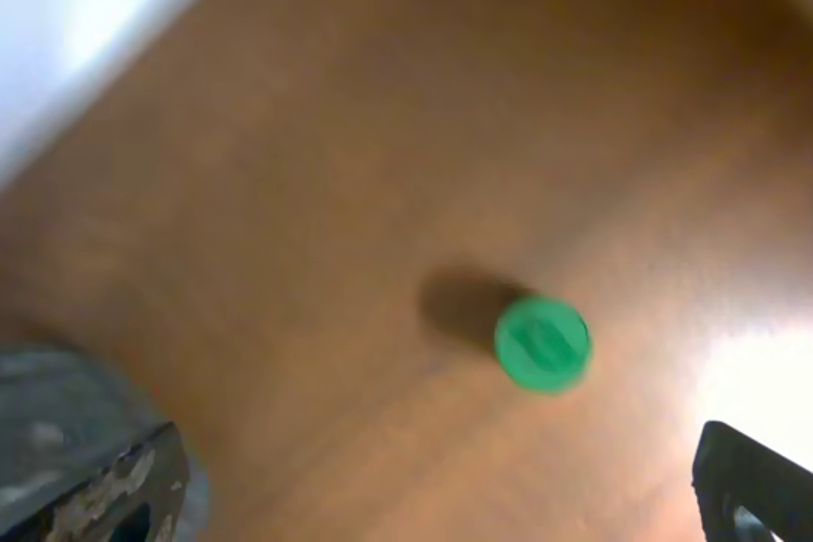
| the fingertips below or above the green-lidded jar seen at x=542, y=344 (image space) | Below. |
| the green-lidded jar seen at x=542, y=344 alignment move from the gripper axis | 3 inches to the right / 5 inches down. |
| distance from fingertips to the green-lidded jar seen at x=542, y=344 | 10 inches. |
